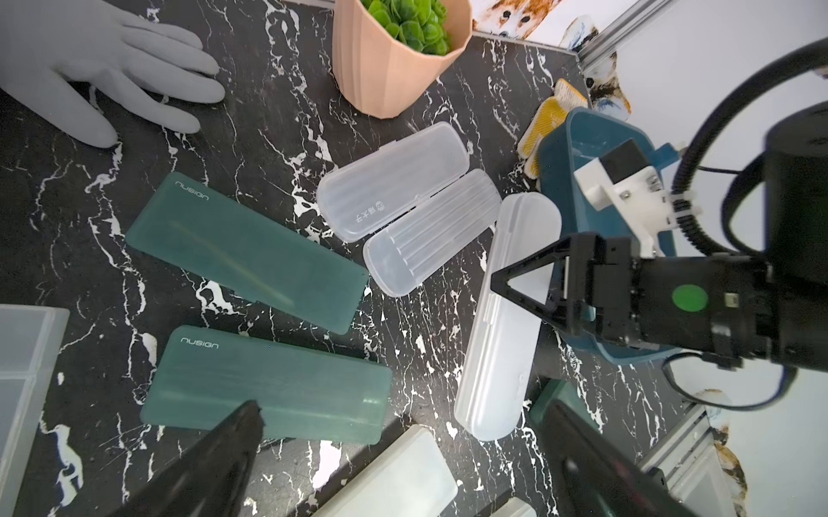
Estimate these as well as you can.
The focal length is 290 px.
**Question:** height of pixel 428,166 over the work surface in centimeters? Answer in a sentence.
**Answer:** Pixel 428,166 is 1.6 cm above the work surface.

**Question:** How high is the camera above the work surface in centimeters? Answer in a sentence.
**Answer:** The lens's height over the work surface is 31.6 cm.

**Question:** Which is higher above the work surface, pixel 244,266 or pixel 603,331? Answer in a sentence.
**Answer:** The one that's higher is pixel 603,331.

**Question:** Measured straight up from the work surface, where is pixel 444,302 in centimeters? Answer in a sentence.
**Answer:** Measured up from the work surface, pixel 444,302 is at 0.0 cm.

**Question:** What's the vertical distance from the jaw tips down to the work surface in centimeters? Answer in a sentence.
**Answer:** The fingertips are 22.2 cm off the work surface.

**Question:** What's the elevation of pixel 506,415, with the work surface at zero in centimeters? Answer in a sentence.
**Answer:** Measured up from the work surface, pixel 506,415 is at 10.7 cm.

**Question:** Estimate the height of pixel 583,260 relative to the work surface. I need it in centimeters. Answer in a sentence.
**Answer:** Measured up from the work surface, pixel 583,260 is at 20.2 cm.

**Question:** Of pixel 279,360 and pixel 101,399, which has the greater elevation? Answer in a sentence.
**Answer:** Of pixel 279,360 and pixel 101,399, pixel 279,360 is higher.

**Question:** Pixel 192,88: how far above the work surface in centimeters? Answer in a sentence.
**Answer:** Pixel 192,88 is 1.6 cm above the work surface.

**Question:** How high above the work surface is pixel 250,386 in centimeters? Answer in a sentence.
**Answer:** Measured up from the work surface, pixel 250,386 is at 2.7 cm.

